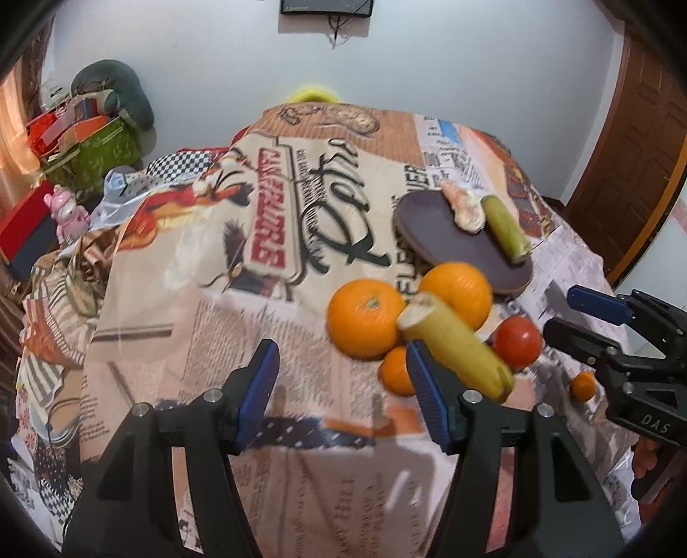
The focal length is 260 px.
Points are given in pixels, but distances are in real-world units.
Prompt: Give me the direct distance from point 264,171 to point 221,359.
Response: 27.4 centimetres

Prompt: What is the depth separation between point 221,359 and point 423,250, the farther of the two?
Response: 6.9 centimetres

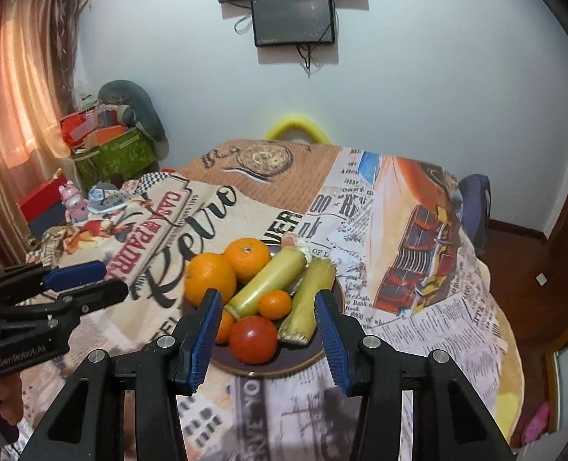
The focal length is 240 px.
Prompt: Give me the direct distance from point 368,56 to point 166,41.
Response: 115.8 centimetres

